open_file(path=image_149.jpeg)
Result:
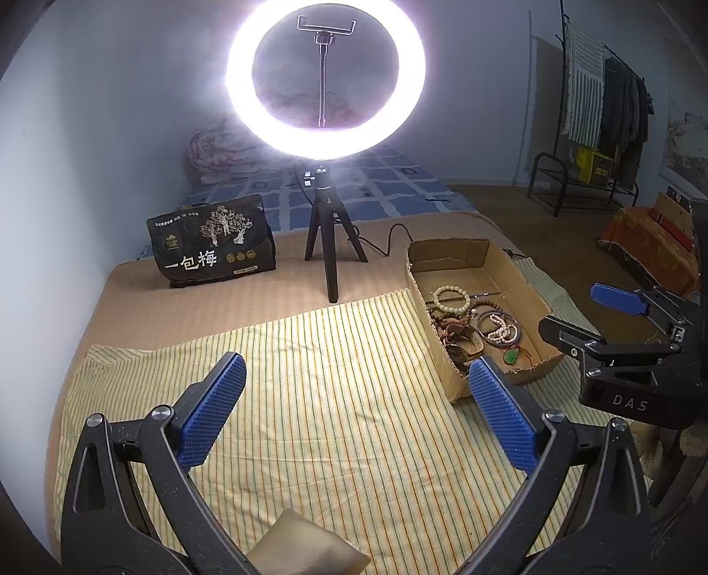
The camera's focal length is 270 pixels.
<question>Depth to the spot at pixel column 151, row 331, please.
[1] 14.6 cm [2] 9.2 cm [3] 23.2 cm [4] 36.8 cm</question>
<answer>4</answer>
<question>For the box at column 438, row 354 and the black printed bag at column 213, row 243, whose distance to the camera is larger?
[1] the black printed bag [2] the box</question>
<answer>1</answer>
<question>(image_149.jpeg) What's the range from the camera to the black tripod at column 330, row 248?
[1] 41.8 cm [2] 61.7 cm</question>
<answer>1</answer>
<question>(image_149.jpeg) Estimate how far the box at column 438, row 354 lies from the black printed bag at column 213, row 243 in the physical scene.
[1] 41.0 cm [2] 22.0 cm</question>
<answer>1</answer>
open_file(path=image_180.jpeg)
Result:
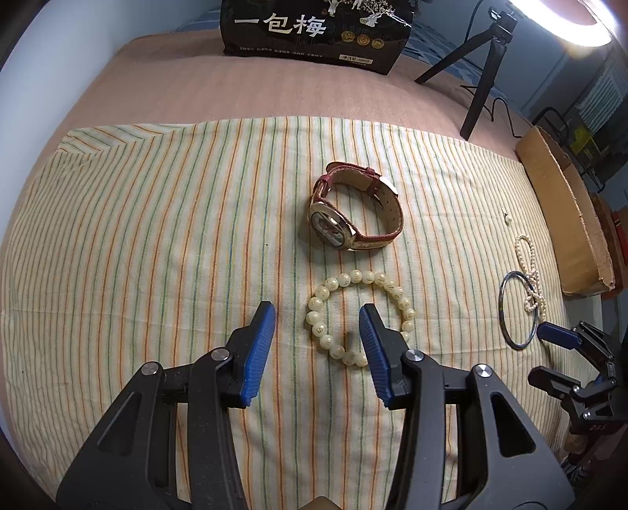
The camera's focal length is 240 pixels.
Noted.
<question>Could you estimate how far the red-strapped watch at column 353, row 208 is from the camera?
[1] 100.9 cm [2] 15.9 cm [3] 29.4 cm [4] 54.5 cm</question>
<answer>2</answer>
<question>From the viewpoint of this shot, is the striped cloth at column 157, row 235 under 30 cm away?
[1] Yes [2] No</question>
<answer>1</answer>
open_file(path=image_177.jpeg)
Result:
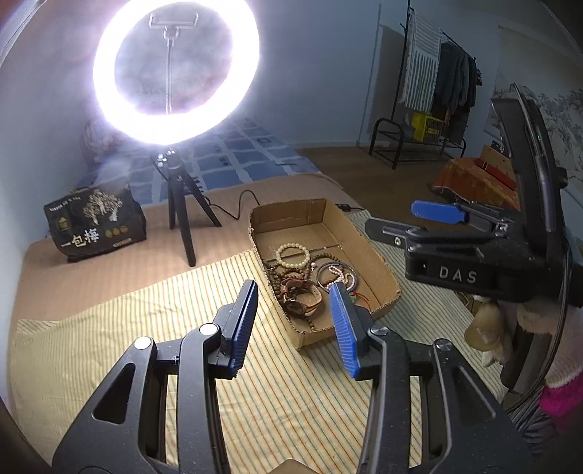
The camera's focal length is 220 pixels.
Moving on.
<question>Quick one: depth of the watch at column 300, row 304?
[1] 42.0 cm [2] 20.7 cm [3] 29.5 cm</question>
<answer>3</answer>
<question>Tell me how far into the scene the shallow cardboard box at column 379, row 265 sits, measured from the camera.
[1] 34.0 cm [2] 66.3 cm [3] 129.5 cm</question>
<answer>1</answer>
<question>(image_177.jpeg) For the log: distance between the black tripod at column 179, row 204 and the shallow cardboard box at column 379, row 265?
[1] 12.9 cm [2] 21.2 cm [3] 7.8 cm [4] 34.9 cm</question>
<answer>4</answer>
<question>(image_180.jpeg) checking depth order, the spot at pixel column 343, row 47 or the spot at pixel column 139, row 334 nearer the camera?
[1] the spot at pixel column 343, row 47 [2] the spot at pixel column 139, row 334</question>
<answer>2</answer>
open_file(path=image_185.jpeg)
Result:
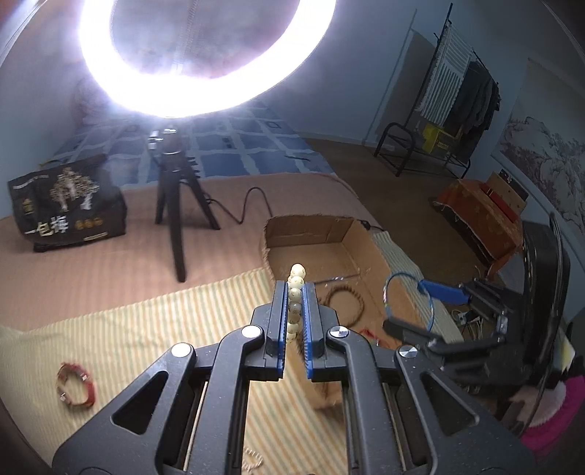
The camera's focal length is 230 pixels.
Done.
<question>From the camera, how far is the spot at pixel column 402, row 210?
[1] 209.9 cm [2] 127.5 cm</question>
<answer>2</answer>
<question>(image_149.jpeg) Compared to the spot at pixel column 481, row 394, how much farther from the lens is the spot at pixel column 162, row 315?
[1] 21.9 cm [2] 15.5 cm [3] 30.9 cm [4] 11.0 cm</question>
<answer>3</answer>
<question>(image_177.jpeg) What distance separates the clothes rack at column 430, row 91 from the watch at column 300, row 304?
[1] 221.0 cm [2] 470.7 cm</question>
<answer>1</answer>
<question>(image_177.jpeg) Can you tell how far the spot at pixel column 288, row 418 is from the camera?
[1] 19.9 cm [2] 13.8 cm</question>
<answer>1</answer>
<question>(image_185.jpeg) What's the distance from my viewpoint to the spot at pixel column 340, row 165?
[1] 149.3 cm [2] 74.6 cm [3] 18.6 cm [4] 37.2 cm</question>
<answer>1</answer>
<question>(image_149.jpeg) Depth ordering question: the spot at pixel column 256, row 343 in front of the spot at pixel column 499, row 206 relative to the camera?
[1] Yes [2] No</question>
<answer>1</answer>
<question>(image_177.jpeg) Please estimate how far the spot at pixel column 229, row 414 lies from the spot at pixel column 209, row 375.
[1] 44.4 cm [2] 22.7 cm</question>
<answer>2</answer>
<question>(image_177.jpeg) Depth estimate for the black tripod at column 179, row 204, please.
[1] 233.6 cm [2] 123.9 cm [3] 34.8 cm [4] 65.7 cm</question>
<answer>3</answer>
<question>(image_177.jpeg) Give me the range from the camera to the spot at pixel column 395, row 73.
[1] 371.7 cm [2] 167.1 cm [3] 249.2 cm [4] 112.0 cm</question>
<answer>2</answer>
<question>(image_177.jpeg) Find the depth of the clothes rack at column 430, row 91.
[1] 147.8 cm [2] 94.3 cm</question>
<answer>1</answer>
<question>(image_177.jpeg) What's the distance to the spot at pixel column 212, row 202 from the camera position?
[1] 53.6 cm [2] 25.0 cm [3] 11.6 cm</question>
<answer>1</answer>
